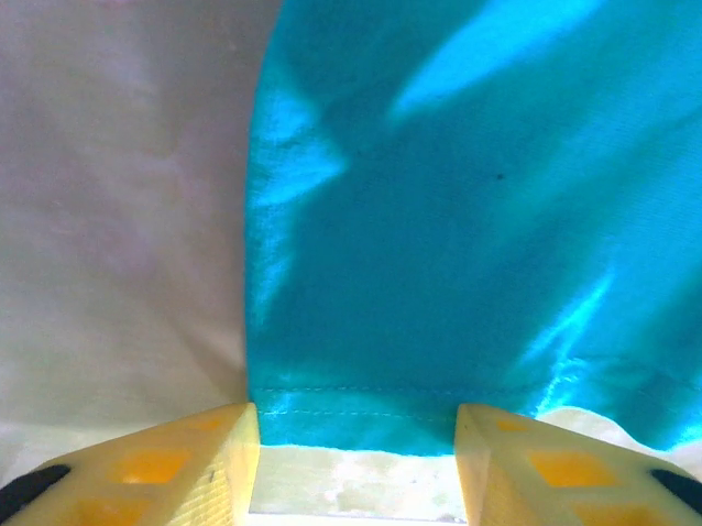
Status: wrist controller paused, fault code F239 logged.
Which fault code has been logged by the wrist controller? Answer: The logged fault code is F239.
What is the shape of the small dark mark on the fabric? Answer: A roughly round dot.
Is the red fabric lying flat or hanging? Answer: The fabric is blue, not red.
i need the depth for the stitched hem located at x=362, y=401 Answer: Roughly 9.2 centimeters.
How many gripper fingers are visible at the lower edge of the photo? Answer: There are two gripper fingers visible.
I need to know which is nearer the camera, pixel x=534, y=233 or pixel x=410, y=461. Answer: Pixel x=534, y=233.
